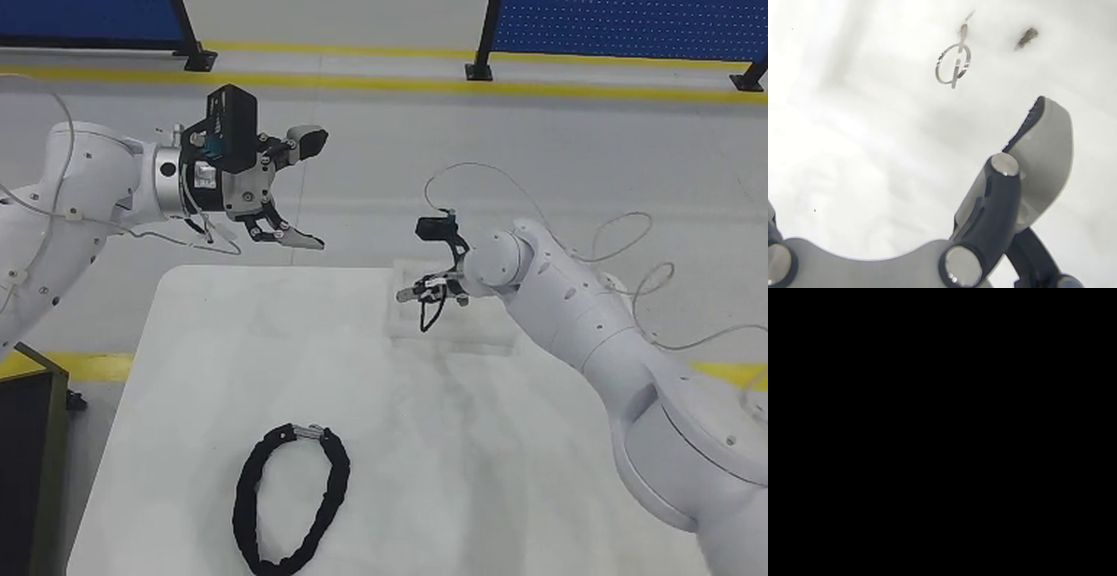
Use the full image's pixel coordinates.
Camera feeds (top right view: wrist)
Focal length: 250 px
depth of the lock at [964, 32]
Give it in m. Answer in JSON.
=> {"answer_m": 0.159}
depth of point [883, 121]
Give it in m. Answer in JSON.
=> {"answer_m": 0.179}
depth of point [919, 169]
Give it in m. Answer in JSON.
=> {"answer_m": 0.180}
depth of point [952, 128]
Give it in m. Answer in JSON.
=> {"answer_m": 0.192}
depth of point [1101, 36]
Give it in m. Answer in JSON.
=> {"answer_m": 0.150}
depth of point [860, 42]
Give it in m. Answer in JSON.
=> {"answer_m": 0.167}
